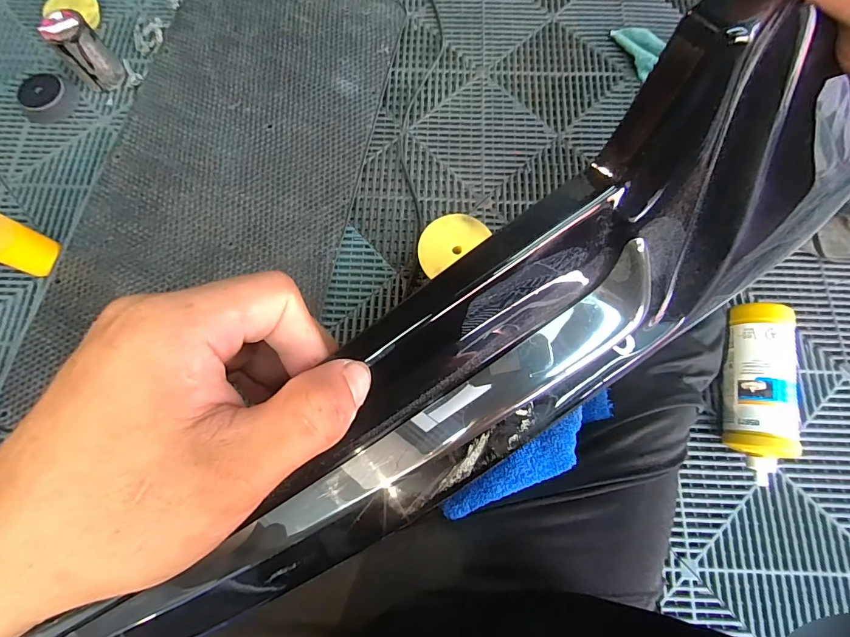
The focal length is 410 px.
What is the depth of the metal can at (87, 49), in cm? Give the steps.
Endpoints: (48, 12), (120, 86)
Real span ≈ 18.5 cm
Apparent span = √((120 − 48)² + (86 − 12)²) = 103 px
Distance from the camera = focal length × real span ÷ apparent span = 410 × 18.5 ÷ 103 = 73.6 cm
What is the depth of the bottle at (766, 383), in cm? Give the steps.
Endpoints: (756, 302), (764, 487)
Real span ≈ 25.7 cm
Apparent span = √((764 − 756)² + (487 − 302)²) = 185 px
Distance from the camera = focal length × real span ÷ apparent span = 410 × 25.7 ÷ 185 = 57.0 cm
